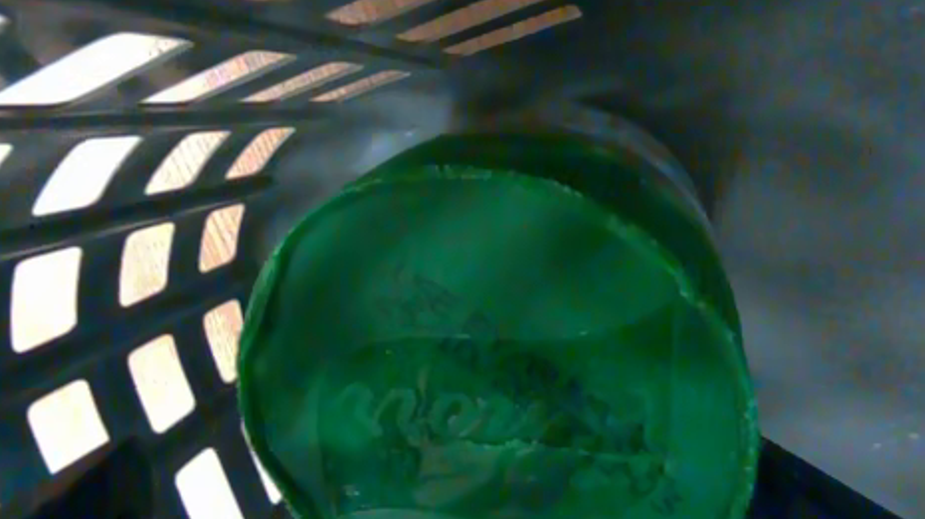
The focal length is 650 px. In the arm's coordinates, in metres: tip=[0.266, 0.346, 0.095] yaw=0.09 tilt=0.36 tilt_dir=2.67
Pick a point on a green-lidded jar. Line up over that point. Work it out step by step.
Green-lidded jar: pixel (496, 378)
Going straight down, the gripper lands at: (430, 466)
Gap right in the image ~ 0.011 m
Gap up in the image ~ 0.020 m
Image right, in the arm's axes = (cos(yaw), sin(yaw)) = (cos(0.09), sin(0.09)) = (0.996, 0.090)
Image up, in the arm's axes = (-sin(yaw), cos(yaw)) = (-0.090, 0.996)
Move = gap right * image right + gap up * image up = 0.011 * (0.996, 0.090) + 0.020 * (-0.090, 0.996) = (0.009, 0.021) m
Target = tip + move = (0.266, 0.346) + (0.009, 0.021) = (0.275, 0.367) m
Length of the move = sqrt(0.009**2 + 0.021**2) = 0.023 m
Lined up to begin with (within 0.02 m)? 0.023 >= 0.02, so no
